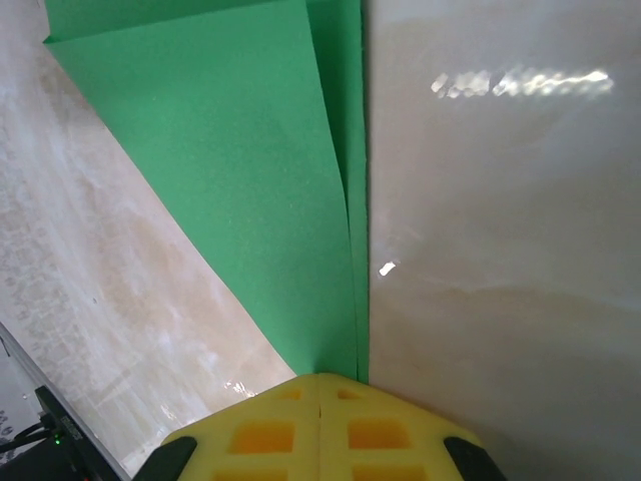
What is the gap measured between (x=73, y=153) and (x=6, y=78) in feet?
0.184

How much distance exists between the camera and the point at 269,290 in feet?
0.299

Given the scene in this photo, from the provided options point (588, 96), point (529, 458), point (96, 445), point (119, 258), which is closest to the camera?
point (588, 96)

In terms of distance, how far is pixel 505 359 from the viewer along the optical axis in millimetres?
59

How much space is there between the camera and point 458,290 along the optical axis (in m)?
0.061

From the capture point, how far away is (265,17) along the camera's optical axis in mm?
63

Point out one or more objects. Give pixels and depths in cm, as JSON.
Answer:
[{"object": "green paper", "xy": [230, 170], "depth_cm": 8.5}]

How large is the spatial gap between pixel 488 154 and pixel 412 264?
21mm

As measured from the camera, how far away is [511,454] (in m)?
0.065

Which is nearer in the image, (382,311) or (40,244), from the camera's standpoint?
(382,311)

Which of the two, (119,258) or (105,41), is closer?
(105,41)

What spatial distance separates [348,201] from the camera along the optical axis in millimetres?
68

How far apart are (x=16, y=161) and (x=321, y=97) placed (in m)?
0.204

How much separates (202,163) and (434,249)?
57 millimetres

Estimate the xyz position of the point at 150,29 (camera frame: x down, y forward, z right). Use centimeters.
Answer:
(-4.6, 8.4, -3.7)

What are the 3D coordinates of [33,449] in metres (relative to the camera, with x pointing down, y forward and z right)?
(0.185, 0.353, -0.260)

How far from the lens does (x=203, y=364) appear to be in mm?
133

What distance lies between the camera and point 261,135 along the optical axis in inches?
2.95
